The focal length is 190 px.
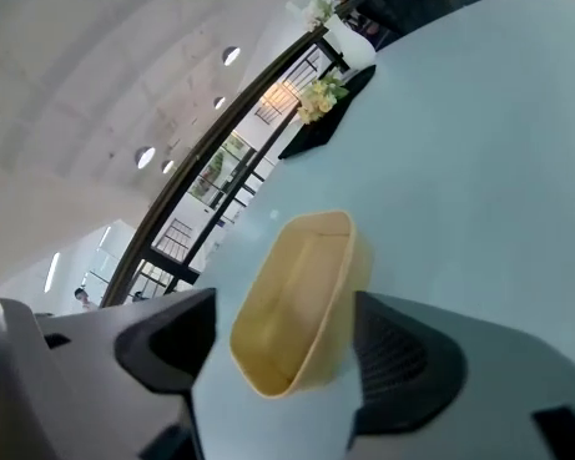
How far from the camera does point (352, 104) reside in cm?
40.9

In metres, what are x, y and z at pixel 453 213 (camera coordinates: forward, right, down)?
(0.137, 0.149, -0.010)

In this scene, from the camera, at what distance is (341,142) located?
355 mm

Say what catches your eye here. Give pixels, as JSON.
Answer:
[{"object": "container", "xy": [294, 306]}]

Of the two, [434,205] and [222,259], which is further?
[222,259]

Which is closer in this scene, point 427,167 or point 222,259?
point 427,167

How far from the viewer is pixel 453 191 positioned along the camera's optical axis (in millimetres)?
144

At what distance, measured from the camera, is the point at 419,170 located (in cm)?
18.4

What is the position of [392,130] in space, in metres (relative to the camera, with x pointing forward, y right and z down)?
(0.250, 0.169, -0.154)

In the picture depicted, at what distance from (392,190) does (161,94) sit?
20.570ft

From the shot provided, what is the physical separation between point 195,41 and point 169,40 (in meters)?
1.037

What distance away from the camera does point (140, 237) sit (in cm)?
65.2

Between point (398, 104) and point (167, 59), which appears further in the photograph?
point (167, 59)

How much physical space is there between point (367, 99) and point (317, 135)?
15.7 cm

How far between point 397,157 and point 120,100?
5.189 m

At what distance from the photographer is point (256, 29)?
3.038 m

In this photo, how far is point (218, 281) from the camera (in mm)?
463

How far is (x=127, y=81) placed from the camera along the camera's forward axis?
244.3 centimetres
